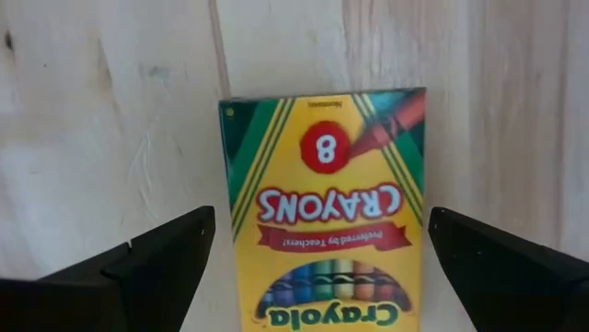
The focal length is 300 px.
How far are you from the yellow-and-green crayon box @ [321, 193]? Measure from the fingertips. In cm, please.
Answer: The distance separating the yellow-and-green crayon box @ [321, 193] from the fingertips is 1.2 cm.
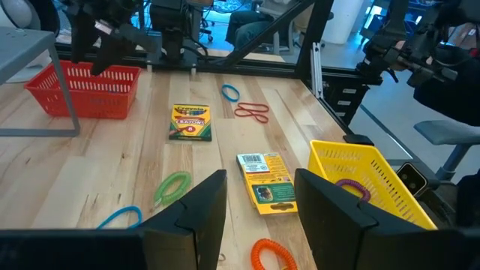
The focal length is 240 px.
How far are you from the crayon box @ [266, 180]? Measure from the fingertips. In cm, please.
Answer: The distance separating the crayon box @ [266, 180] from the fingertips is 24.7 cm.
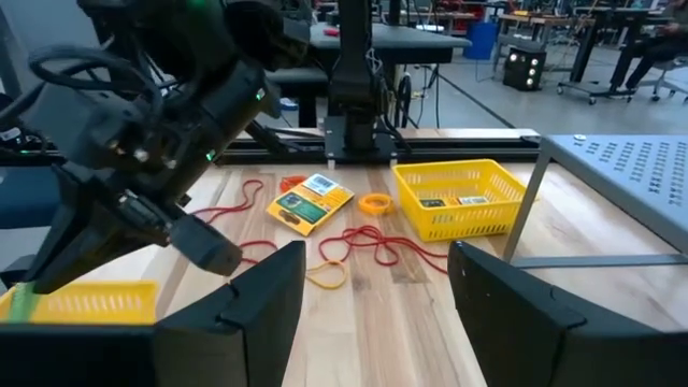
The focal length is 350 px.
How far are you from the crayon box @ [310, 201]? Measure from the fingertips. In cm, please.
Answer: The distance separating the crayon box @ [310, 201] from the fingertips is 36.7 cm.
